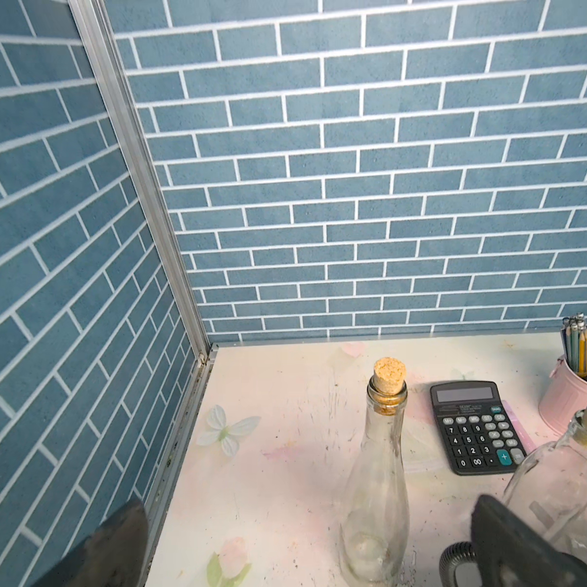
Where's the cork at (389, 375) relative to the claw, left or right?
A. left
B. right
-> B
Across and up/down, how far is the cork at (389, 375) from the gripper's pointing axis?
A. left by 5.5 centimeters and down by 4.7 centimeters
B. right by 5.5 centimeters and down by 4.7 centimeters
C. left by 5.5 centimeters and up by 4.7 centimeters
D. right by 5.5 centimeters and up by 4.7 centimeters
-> B
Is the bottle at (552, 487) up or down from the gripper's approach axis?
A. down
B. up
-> A
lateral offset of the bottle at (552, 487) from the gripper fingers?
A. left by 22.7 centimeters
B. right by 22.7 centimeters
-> B
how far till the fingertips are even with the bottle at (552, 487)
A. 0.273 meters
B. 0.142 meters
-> B
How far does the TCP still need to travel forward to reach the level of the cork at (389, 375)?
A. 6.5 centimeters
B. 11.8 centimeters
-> B
